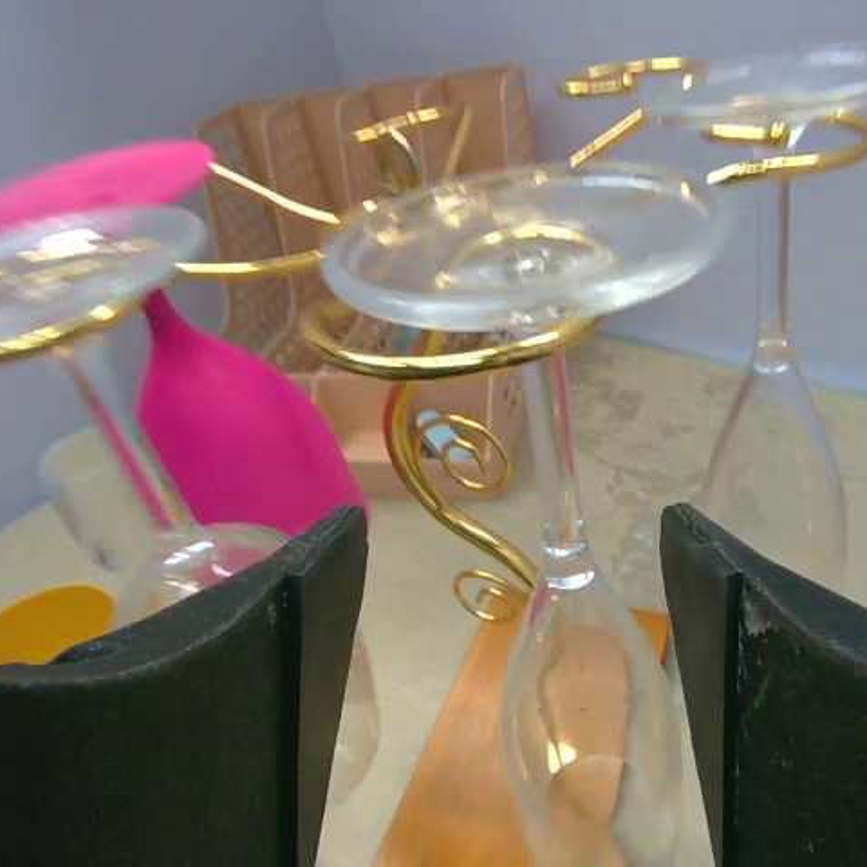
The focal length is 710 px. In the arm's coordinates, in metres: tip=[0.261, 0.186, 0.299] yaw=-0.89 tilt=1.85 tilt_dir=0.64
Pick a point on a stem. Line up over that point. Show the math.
Stem: pixel (83, 362)
Going straight down, the gripper lands at: (514, 518)
Offset right in the picture ≈ -0.084 m
Offset up in the picture ≈ 0.017 m
Picture right, in the arm's axes = (cos(yaw), sin(yaw)) = (cos(-0.89), sin(-0.89)) = (0.629, -0.777)
Picture up, in the arm's axes = (-sin(yaw), cos(yaw)) = (0.777, 0.629)
Move = offset right × picture right + offset up × picture up = -0.084 × (0.629, -0.777) + 0.017 × (0.777, 0.629) = (-0.040, 0.076) m
Goal = tip + move = (0.261, 0.186) + (-0.040, 0.076) = (0.221, 0.262) m
Distance to move = √((-0.040)² + 0.076²) = 0.086 m
Lined up before the move (within 0.02 m)? 0.086 ≥ 0.02, so no
